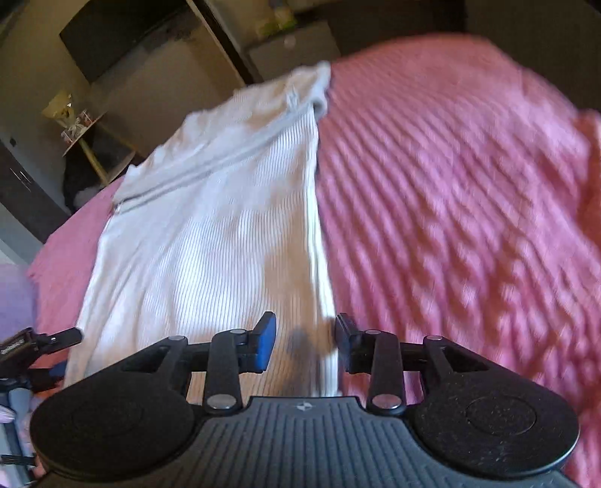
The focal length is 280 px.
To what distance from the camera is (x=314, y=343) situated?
0.143m

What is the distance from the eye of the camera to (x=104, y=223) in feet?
1.393

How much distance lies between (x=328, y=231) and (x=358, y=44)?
174.4cm

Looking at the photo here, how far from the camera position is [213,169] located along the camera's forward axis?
0.335 metres

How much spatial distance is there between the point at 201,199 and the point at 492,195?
287 millimetres

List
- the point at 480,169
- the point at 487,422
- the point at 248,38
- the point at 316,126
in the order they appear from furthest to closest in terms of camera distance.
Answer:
the point at 248,38, the point at 316,126, the point at 480,169, the point at 487,422

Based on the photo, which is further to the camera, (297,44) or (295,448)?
(297,44)

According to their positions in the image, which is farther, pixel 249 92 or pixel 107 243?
pixel 249 92

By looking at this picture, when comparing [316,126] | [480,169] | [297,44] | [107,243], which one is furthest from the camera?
[297,44]

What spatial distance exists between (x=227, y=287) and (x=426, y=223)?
0.143 metres

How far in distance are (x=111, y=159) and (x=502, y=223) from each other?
2430 millimetres

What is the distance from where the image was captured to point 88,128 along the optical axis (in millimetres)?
1291

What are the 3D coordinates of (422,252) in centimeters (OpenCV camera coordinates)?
(7.0, -0.1, 15.9)

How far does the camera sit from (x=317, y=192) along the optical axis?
22.4cm

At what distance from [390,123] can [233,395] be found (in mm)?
255

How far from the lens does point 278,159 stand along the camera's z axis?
278 mm

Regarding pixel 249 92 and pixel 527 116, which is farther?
pixel 249 92

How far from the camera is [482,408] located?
0.154 feet

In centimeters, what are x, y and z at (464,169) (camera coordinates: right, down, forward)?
(11.9, -6.4, 18.0)

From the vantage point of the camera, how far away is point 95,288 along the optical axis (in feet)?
1.026

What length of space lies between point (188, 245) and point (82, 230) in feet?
1.485

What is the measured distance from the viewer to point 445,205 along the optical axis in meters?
0.170

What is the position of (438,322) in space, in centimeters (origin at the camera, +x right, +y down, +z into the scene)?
(7.0, 3.6, 13.3)
